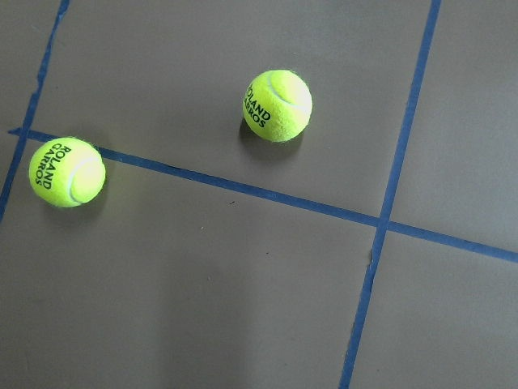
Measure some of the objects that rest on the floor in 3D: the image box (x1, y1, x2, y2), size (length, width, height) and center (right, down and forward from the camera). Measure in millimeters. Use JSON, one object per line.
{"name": "yellow tennis ball", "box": [29, 137, 105, 207], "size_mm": [64, 58, 64], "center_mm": [-183, -20, 374]}

